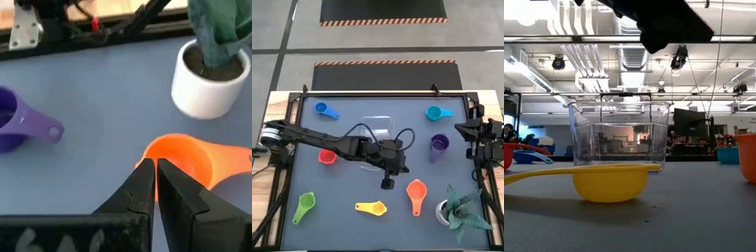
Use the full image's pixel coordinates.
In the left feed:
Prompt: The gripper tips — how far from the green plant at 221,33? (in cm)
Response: 20.1 centimeters

